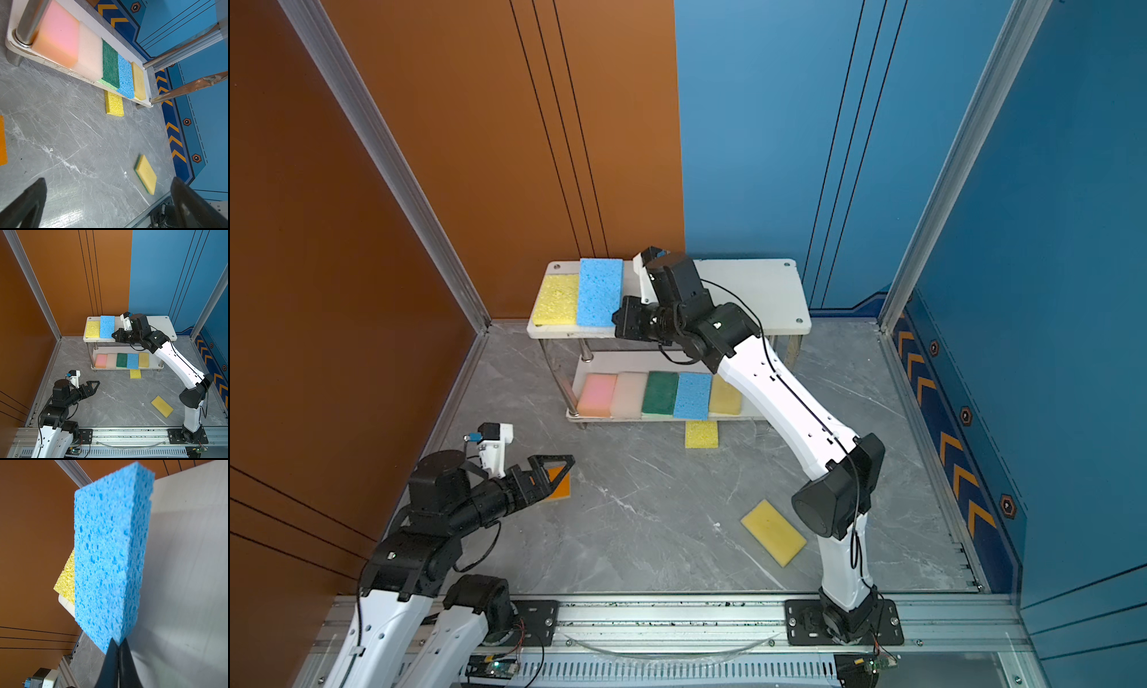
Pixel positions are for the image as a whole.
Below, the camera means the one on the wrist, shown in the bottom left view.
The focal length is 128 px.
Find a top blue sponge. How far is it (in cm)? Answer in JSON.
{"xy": [108, 554], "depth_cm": 8.1}
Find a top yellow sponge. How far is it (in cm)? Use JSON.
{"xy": [67, 582], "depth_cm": 17.8}
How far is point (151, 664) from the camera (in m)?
0.091
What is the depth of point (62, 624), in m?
0.631
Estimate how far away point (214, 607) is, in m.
0.081
